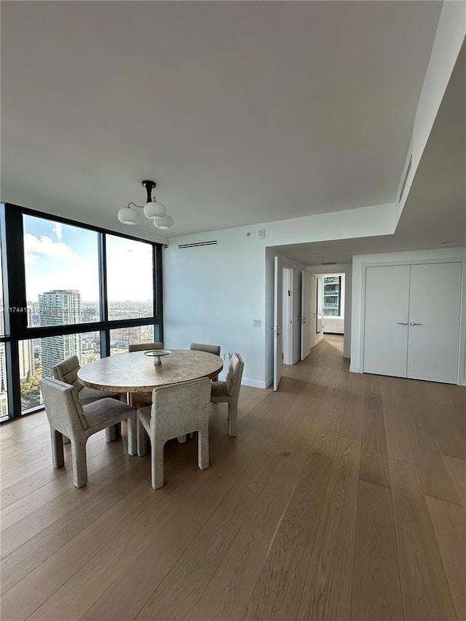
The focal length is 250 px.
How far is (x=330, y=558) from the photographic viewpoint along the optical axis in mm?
1419

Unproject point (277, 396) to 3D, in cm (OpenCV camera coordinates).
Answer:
(66, 129, 379)

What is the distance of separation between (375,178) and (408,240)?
5.03 feet

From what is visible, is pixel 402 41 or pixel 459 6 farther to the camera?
pixel 402 41

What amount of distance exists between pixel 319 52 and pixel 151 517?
2844 millimetres

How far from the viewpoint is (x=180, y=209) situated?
3.41m

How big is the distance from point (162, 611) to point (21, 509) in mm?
1257

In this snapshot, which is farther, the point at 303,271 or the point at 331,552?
the point at 303,271

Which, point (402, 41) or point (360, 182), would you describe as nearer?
point (402, 41)

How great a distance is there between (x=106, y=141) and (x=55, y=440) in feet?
8.08

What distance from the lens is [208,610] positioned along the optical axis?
3.87ft

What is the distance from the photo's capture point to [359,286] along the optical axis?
484 cm

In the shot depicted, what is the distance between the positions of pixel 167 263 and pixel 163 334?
145 centimetres

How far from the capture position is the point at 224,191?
286cm

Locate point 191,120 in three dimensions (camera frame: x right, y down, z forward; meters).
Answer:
(-0.28, -1.28, 1.70)

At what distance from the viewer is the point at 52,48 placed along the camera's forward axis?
122 cm

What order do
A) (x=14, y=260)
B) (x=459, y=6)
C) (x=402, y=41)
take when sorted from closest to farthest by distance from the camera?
(x=459, y=6) < (x=402, y=41) < (x=14, y=260)

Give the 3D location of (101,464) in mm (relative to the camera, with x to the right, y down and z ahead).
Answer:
(-1159, 1362, 2230)

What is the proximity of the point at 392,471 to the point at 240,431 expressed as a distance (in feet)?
4.67

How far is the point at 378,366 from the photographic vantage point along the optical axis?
475 cm

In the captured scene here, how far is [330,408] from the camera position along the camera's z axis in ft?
11.0

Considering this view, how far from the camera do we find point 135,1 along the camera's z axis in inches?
40.0

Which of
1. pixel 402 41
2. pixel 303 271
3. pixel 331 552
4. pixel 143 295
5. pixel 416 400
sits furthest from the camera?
pixel 303 271
